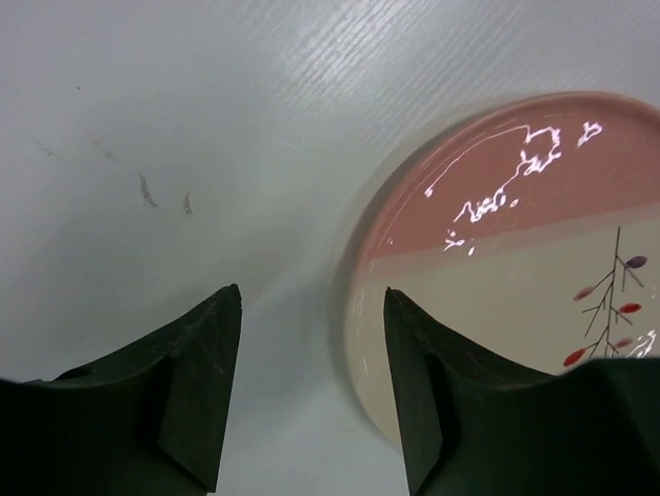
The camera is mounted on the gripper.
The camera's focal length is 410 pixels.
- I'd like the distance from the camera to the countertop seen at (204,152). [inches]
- approximately 6.5 inches
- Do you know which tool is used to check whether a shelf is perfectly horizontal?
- A spirit level.
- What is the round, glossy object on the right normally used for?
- It looks like a plate, which is normally used for serving or holding food.
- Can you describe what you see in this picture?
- Two black gripper fingers reach over a pale surface with a few dark marks, next to a round pink and cream plate decorated with a sprig of reddish leaves or berries.
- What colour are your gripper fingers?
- My gripper fingers are black.
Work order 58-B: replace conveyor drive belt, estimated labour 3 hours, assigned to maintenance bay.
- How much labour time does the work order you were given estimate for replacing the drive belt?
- The work order estimates 3 hours of labour.
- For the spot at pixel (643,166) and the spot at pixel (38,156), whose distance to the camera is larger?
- the spot at pixel (643,166)
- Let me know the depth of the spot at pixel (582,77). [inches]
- approximately 7.3 inches
